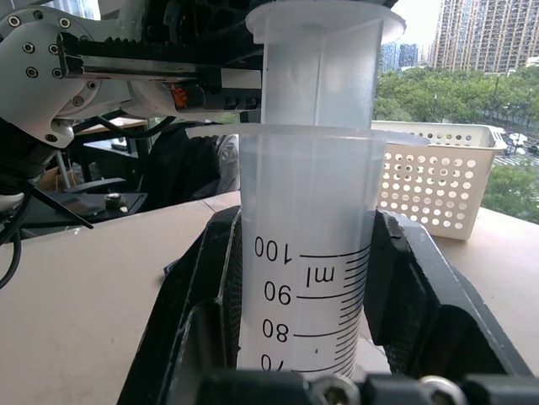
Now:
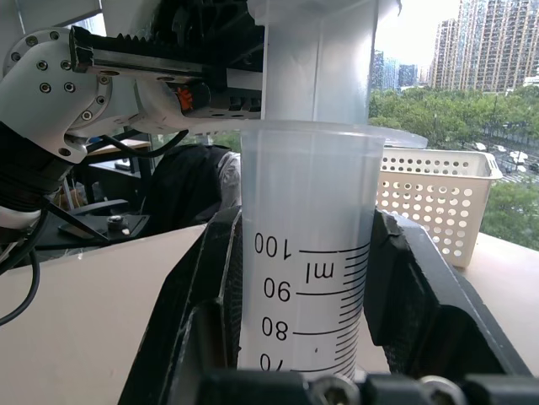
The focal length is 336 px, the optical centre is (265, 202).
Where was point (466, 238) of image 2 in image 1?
[468, 210]
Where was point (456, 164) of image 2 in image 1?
[458, 137]
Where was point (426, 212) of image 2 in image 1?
[428, 184]
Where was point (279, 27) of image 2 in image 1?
moved
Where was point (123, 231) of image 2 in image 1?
[121, 209]
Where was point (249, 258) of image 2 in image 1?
moved
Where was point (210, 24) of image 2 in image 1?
moved
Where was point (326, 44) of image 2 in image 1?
moved
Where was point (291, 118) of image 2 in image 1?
moved
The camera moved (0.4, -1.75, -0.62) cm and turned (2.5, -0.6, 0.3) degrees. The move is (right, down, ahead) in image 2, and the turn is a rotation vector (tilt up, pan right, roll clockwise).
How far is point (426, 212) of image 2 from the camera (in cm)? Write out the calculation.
Same point in image 1: (428, 184)
Lens distortion: small
With the camera's turn undone = (428, 184) rotated by (-2.5, 0.6, -0.3) degrees = (432, 198)
Disparity in y = 198 - 212 = -14 px
Pixels from centre = 198 - 202 = -4 px
Depth = (focal length * move down - pixels from centre * move ahead) / disparity = (336 * (-1.75) - (-4) * (-0.62)) / (-14) = (-588 - 2.48) / (-14) = -590.48 / (-14) = 42.2 cm
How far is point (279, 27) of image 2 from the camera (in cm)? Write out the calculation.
Same point in image 1: it moved, so can't triangulate
Depth by eye ~ 7.1 cm
